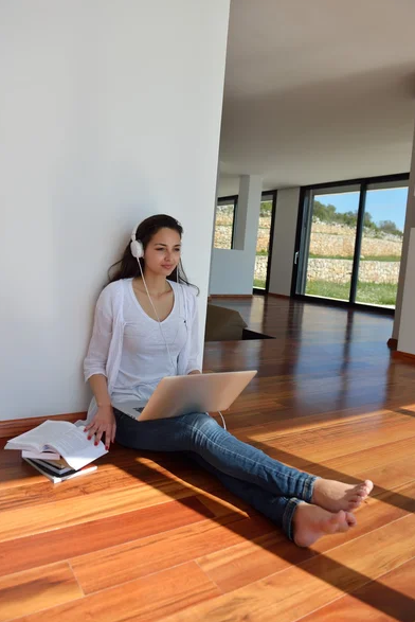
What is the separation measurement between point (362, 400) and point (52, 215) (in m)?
2.06

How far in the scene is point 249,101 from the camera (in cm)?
578

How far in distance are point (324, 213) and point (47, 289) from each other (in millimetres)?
9099

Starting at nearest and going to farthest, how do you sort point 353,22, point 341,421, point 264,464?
point 264,464 → point 341,421 → point 353,22

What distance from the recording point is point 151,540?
1393 millimetres

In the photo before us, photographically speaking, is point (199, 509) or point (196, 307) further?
point (196, 307)

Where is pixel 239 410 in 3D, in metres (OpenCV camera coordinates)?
(0.17, 0.52, 2.65)

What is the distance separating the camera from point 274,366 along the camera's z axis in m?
3.83

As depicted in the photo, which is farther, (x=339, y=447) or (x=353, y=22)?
(x=353, y=22)

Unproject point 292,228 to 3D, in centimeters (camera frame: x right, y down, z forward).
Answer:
(187, -181, 1107)

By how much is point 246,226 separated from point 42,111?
8.12 metres

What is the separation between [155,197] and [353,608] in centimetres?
176

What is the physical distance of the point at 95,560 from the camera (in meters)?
1.29

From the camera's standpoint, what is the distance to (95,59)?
208 cm

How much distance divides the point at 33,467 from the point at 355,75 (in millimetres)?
4503

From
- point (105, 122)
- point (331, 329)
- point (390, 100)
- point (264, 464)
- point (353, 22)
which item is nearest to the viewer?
point (264, 464)

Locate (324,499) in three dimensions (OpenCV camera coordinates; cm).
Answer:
(32, 51, 137)

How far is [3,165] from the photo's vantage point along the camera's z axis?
1935 mm

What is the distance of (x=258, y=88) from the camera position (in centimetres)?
534

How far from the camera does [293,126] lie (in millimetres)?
6646

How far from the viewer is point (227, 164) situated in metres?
9.37

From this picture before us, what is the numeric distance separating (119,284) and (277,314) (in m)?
5.72

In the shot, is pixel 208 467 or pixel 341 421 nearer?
pixel 208 467
